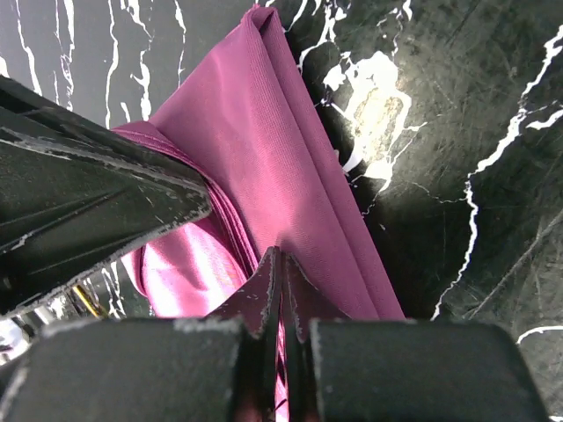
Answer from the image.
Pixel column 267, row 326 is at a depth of 7.2 cm.
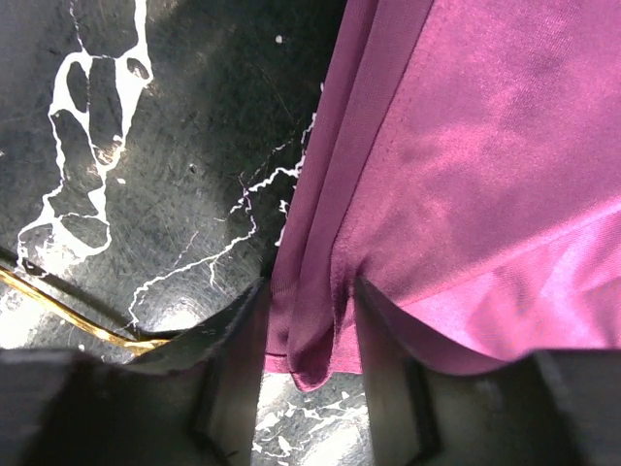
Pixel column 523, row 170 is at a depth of 13.2 cm.
